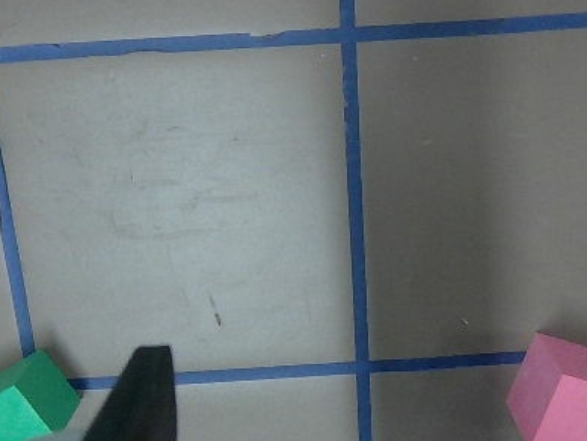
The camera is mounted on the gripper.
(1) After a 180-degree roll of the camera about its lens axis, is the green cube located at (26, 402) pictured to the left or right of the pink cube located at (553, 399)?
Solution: Right.
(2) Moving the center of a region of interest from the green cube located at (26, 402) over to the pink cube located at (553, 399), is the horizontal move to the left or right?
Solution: Right.
